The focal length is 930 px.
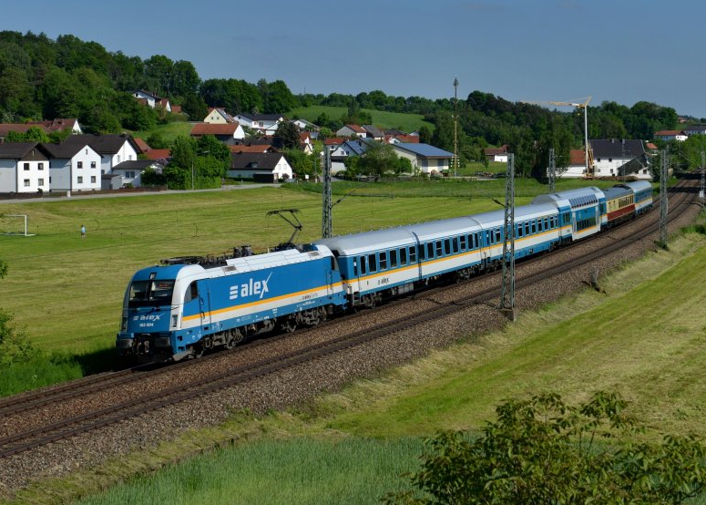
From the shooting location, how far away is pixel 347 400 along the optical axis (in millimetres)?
29463

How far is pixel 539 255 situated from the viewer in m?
62.3

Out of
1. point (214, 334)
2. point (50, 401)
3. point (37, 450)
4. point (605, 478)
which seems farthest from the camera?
point (214, 334)

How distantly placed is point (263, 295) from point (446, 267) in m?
16.0

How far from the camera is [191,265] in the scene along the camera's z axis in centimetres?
3076

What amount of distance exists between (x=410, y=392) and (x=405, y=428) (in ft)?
14.7

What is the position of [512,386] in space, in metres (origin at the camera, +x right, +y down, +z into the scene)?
(5.40, 4.52, 31.81)

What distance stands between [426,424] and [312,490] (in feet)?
26.2

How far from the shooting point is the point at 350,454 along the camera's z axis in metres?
22.8

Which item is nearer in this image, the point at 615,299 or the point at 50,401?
the point at 50,401

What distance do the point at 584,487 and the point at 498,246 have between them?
45082 millimetres

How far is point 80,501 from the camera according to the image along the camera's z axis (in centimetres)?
1920

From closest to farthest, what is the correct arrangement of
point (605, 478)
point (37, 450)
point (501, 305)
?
1. point (605, 478)
2. point (37, 450)
3. point (501, 305)

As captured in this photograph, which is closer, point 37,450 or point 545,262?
point 37,450

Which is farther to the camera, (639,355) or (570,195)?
(570,195)

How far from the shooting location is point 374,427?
2703 centimetres

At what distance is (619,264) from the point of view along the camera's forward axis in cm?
5902

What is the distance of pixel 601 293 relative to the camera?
5118 centimetres

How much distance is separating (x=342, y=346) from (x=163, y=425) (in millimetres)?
10062

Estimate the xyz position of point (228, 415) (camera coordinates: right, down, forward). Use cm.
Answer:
(-347, 452, 2600)

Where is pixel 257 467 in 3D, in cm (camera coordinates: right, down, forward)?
(-220, 492, 2146)

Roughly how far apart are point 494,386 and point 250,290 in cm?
909

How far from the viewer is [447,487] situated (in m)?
9.89
